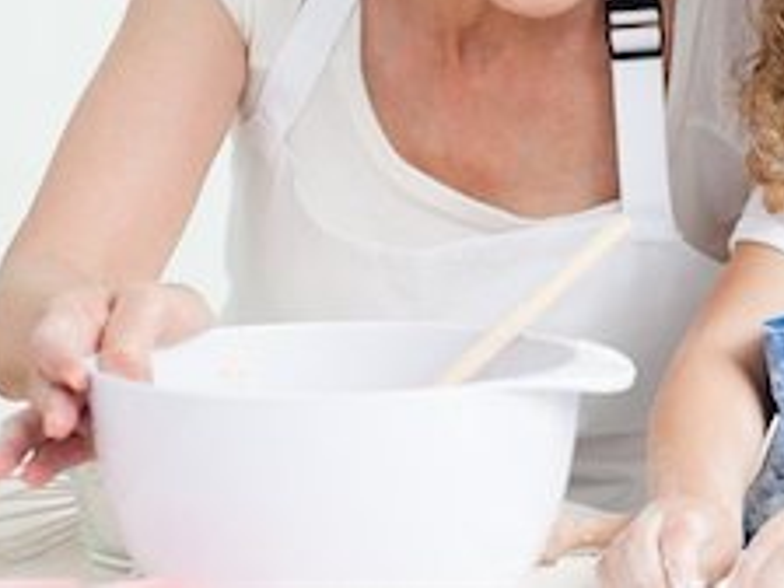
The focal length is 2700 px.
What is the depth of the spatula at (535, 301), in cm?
123.0
